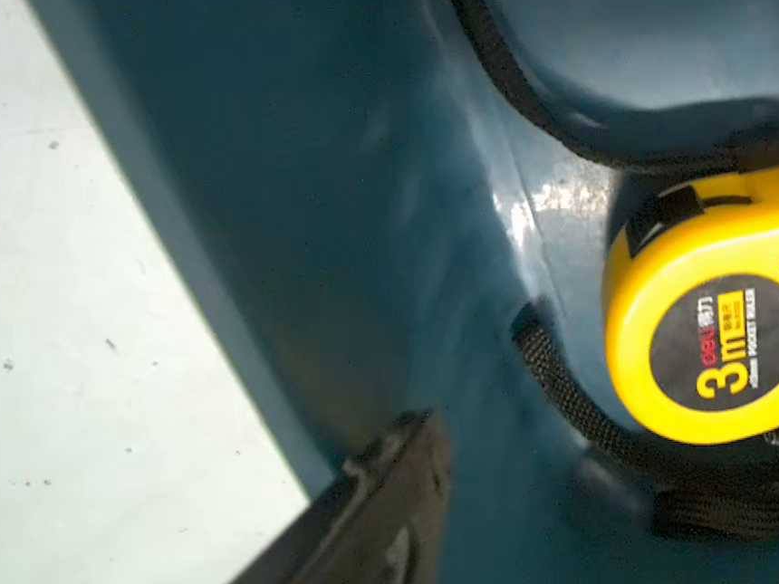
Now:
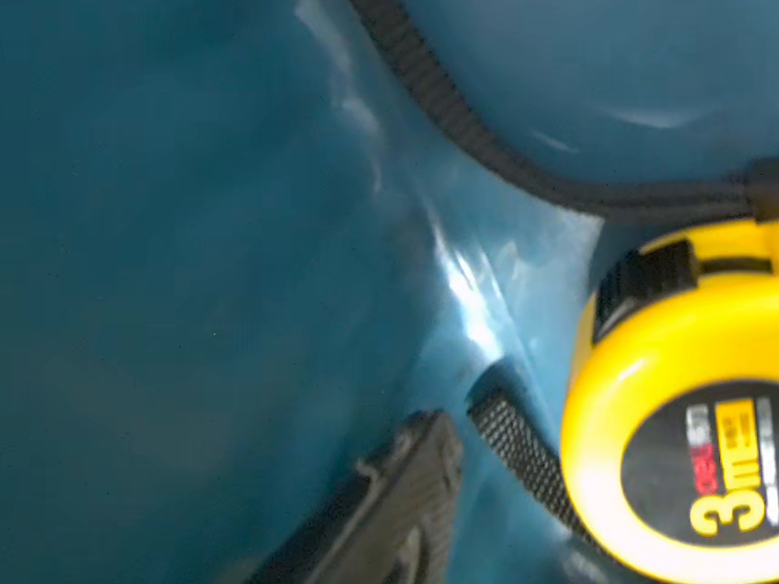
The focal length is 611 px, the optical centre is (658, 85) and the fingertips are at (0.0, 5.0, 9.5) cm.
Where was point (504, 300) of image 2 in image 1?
[542, 248]
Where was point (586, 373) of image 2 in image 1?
[625, 278]
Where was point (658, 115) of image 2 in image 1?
[668, 103]
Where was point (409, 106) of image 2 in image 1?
[490, 94]
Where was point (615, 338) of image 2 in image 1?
[647, 251]
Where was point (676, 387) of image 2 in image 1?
[690, 284]
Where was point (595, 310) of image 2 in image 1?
[627, 236]
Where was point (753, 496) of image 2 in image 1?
[740, 366]
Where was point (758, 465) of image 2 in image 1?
[744, 341]
